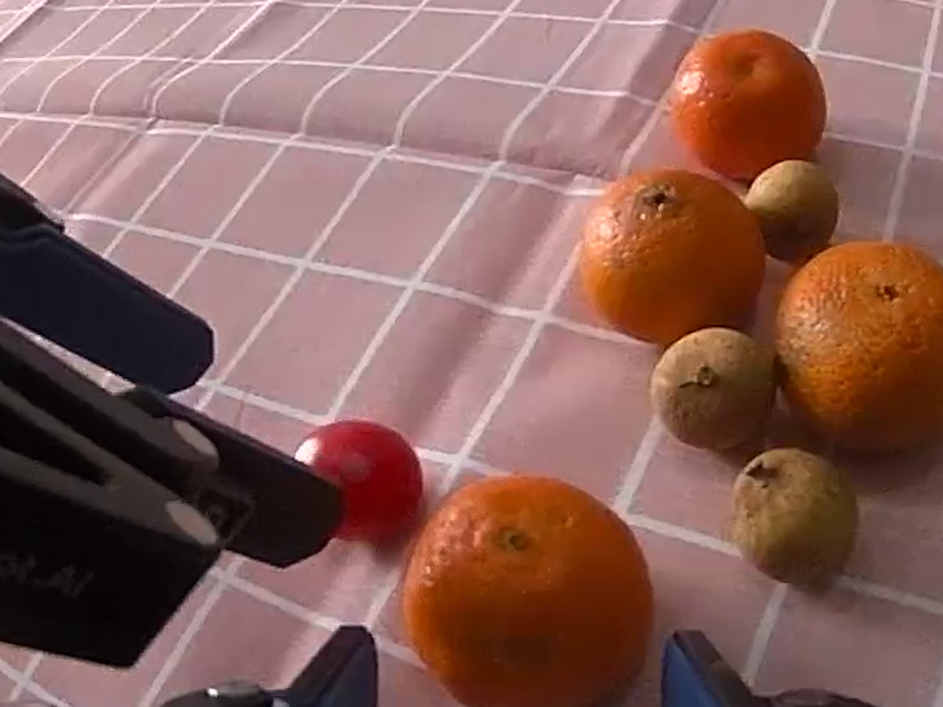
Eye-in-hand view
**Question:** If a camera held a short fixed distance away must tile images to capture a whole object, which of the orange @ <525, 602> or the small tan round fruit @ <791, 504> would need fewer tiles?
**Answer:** the small tan round fruit

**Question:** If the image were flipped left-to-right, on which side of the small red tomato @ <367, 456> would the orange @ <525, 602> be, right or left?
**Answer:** left

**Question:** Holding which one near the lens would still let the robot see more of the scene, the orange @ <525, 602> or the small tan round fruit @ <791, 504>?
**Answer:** the small tan round fruit

